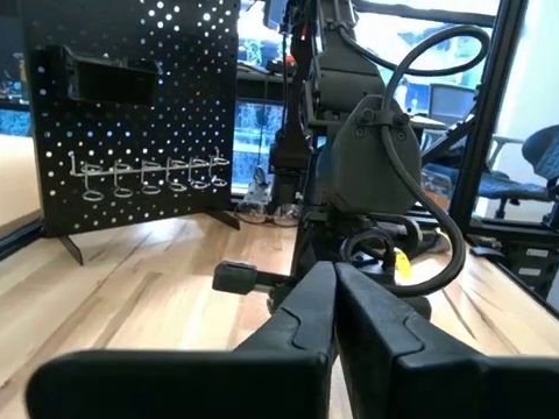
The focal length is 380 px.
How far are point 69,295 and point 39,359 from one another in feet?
0.351

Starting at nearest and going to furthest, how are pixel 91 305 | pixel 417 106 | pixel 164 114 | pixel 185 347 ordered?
pixel 185 347 < pixel 91 305 < pixel 164 114 < pixel 417 106

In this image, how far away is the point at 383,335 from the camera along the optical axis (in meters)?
0.063

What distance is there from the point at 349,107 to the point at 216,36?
0.358 meters

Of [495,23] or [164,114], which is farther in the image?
[495,23]

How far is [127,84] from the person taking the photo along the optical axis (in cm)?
40.2

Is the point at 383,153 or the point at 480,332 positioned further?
the point at 480,332

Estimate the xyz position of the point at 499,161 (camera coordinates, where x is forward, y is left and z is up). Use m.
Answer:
(2.961, -1.758, 0.387)

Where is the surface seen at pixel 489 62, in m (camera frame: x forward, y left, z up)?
(0.671, -0.381, 0.267)

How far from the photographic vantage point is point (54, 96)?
46.9cm

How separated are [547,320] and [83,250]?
2.060 feet

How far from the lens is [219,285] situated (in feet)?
0.980

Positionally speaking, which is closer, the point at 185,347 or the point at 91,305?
the point at 185,347

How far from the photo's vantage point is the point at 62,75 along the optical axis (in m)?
0.438

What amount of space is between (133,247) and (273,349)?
1.793ft

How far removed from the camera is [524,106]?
9.367 feet

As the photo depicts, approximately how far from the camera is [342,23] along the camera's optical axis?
0.382 meters

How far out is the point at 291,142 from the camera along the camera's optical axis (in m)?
0.705

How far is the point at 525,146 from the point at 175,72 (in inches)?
95.51

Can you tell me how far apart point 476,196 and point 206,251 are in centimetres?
54.8

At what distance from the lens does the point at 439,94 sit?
3.177 metres

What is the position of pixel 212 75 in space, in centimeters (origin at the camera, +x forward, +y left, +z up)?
(59.3, 10.4, 21.0)

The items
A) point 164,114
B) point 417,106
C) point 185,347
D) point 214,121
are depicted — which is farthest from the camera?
point 417,106
